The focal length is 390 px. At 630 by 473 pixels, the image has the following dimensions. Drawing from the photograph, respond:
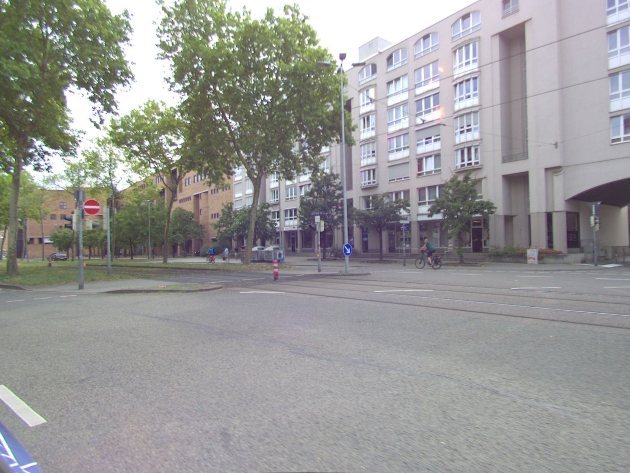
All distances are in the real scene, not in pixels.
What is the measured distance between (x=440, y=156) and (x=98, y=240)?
57.6m

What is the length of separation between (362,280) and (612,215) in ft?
94.7

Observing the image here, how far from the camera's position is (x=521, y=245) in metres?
31.1

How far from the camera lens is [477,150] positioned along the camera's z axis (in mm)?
31647

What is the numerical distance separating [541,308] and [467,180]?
824 inches

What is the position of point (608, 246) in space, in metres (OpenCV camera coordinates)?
(24.01, 0.80, 32.56)

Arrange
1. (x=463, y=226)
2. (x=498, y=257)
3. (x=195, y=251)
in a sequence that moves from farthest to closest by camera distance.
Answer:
(x=195, y=251)
(x=498, y=257)
(x=463, y=226)

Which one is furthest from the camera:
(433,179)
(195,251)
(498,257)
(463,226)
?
(195,251)

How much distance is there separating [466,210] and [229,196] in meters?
46.7

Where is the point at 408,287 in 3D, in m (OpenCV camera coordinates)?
(3.22, 1.71, 13.64)

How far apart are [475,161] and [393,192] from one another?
8.75 metres

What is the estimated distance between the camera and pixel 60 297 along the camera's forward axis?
13180mm

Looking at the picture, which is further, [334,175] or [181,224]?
[181,224]

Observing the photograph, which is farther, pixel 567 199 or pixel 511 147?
pixel 511 147

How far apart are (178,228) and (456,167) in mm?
49537

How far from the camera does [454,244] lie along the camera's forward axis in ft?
111

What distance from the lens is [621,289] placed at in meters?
12.1

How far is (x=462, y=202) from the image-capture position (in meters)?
28.2

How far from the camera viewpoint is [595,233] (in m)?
30.7

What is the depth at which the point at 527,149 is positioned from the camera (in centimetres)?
3106

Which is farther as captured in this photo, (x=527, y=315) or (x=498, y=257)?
(x=498, y=257)

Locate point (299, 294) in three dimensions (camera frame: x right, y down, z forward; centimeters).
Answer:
(-48, 175, 1219)

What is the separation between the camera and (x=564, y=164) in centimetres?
2740
